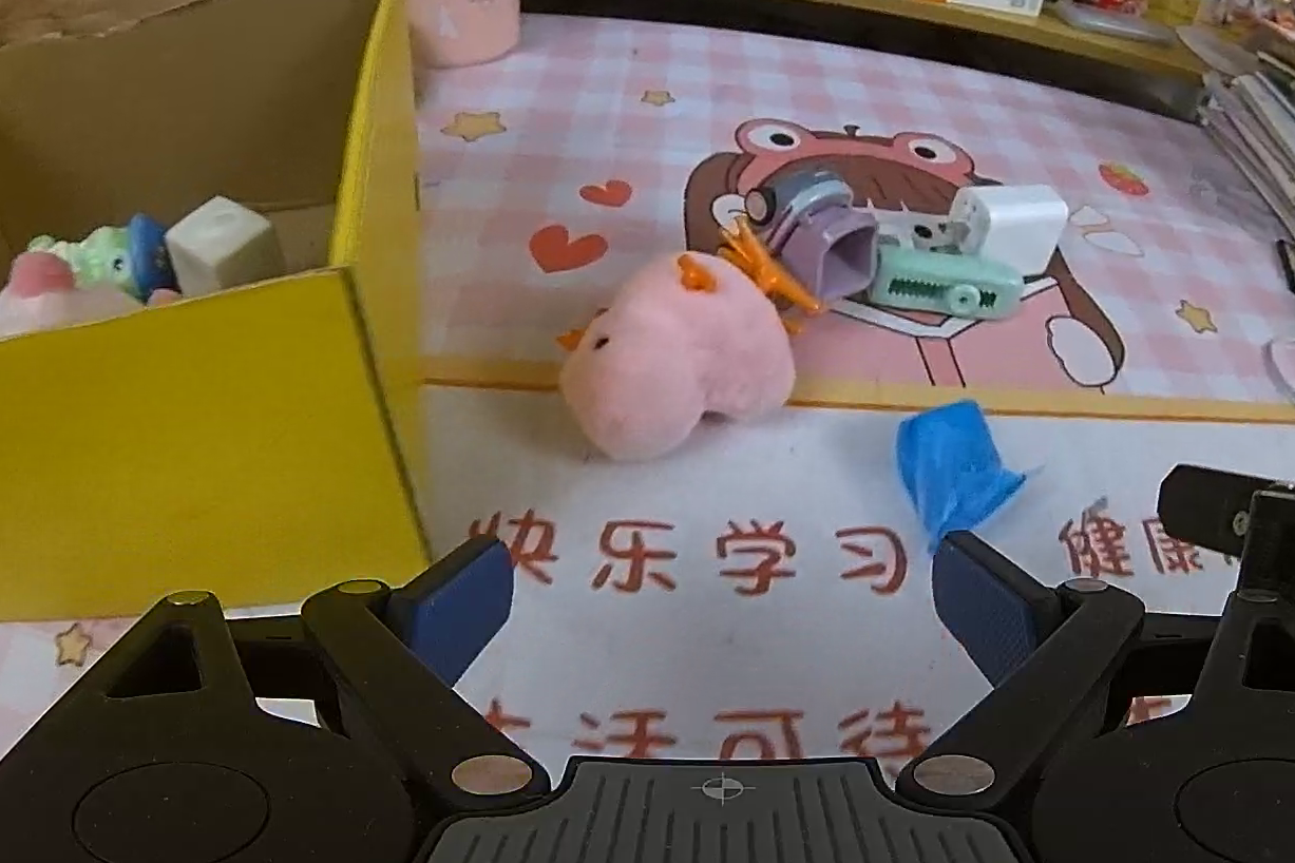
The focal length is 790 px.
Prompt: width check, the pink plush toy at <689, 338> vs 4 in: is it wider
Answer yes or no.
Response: no

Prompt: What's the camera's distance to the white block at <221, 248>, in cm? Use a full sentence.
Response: From where the picture was taken, the white block at <221, 248> is about 22.7 cm away.

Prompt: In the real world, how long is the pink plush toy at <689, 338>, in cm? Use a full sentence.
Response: The overall length of the pink plush toy at <689, 338> works out to 7.2 cm.

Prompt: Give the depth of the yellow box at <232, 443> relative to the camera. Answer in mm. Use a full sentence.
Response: The yellow box at <232, 443> is at a depth of 148 mm.

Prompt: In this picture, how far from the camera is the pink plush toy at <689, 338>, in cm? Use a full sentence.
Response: The distance from the camera to the pink plush toy at <689, 338> is 23.8 cm.

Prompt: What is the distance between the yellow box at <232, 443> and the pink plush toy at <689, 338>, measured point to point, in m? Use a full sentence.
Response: The segment joining the yellow box at <232, 443> and the pink plush toy at <689, 338> has a length of 0.135 m.

